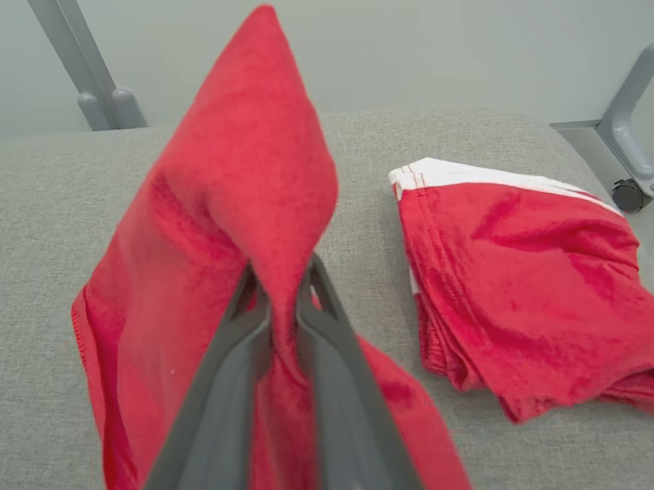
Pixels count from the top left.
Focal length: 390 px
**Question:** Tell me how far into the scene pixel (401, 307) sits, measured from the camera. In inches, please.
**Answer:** 10.5 in

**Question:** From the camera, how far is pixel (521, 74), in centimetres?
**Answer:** 75.0 cm

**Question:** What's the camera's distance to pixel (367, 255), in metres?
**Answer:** 0.291 m

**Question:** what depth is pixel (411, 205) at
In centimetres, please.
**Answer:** 26.3 cm

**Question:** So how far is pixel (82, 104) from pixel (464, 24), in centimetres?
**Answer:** 69.1 cm

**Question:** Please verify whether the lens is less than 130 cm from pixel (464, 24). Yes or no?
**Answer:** Yes

